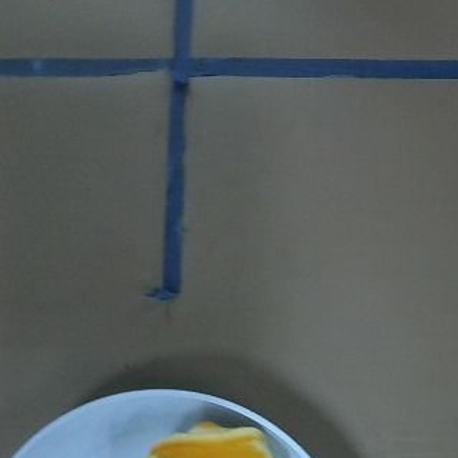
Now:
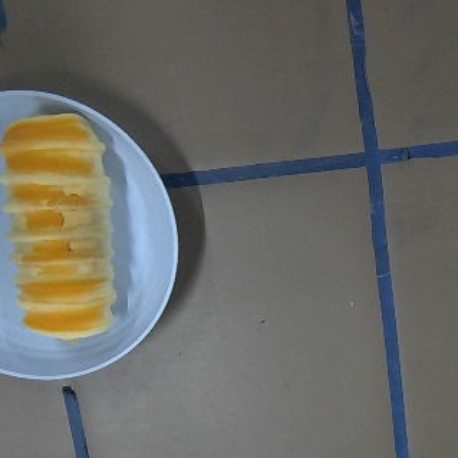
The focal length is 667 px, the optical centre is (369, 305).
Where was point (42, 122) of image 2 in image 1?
[209, 442]
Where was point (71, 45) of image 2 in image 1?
[254, 329]
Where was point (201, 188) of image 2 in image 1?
out of view
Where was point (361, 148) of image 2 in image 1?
out of view
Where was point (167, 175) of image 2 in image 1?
out of view
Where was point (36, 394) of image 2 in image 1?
out of view
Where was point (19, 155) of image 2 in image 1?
out of view
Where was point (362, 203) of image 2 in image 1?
out of view
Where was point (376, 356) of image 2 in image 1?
out of view
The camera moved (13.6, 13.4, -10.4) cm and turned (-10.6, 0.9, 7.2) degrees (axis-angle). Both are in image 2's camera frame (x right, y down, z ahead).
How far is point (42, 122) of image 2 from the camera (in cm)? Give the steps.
In image 1: (209, 442)
Lens distortion: small
With the camera's turn undone = (209, 442) rotated by (10.6, -0.9, -7.2) degrees = (212, 336)
Disparity in y = 336 - 122 = 214 px
Pixels from centre = 336 - 305 = 31 px
Depth = (focal length * move down - pixels from centre * move ahead) / disparity = (667 * 13.4 - 31 * (-10.4)) / 214 = (8937.8 - (-322.4)) / 214 = 9260.2 / 214 = 43.3 cm
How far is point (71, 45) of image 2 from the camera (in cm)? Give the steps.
In image 1: (254, 329)
Lens distortion: small
With the camera's turn undone = (254, 329) rotated by (10.6, -0.9, -7.2) degrees = (238, 220)
Disparity in y = 220 - 45 = 175 px
Pixels from centre = 220 - 305 = -85 px
Depth = (focal length * move down - pixels from centre * move ahead) / disparity = (667 * 13.4 - (-85) * (-10.4)) / 175 = (8937.8 - 884) / 175 = 8053.8 / 175 = 46.0 cm
